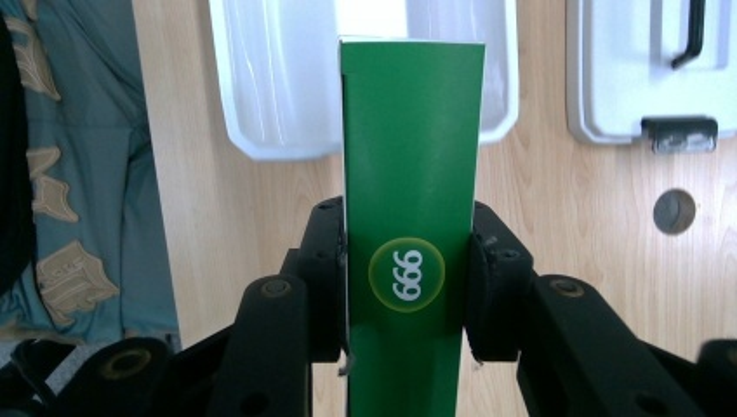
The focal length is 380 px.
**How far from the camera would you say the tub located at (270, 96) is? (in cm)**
33.8

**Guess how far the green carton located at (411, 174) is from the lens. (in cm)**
8.2

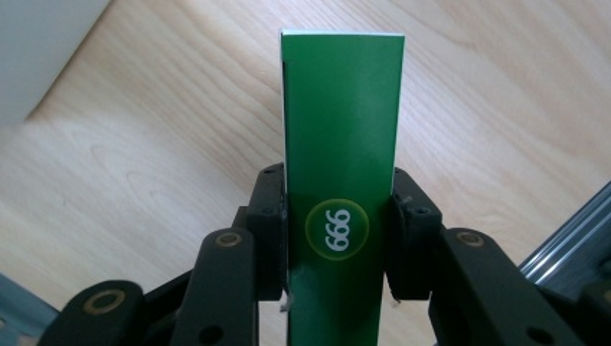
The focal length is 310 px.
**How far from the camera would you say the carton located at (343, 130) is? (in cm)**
8.1

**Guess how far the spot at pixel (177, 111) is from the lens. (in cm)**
21.5

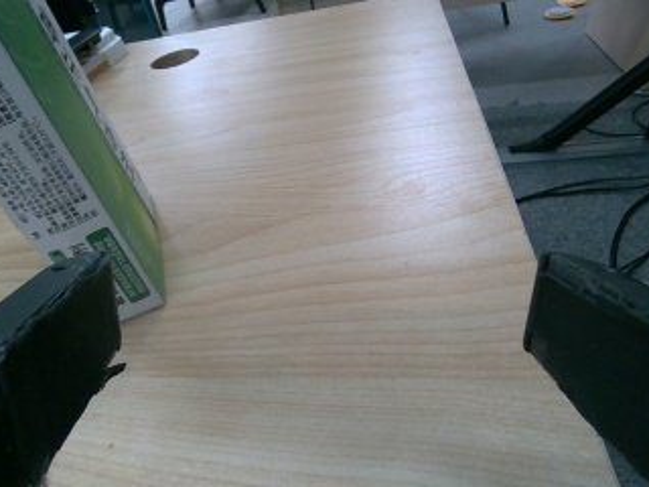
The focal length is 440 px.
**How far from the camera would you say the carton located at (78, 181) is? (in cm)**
13.3

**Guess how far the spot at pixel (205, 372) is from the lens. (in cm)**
14.7

